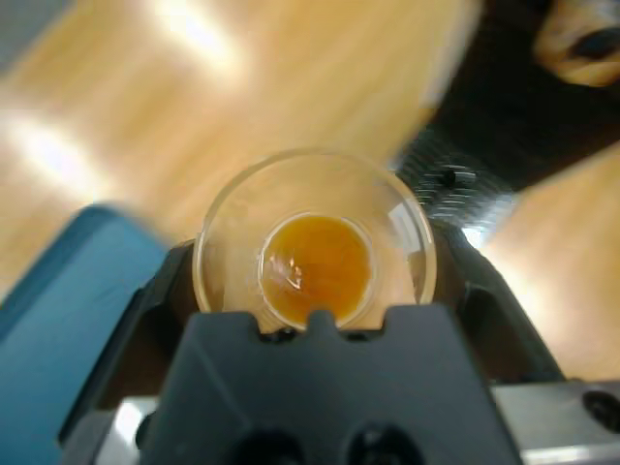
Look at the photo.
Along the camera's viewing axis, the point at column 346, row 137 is 234 millimeters out.
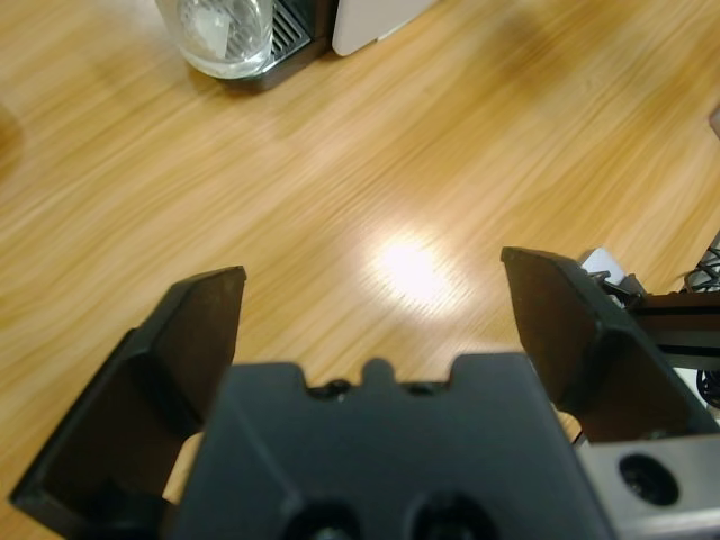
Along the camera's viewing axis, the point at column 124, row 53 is 234 millimeters out.
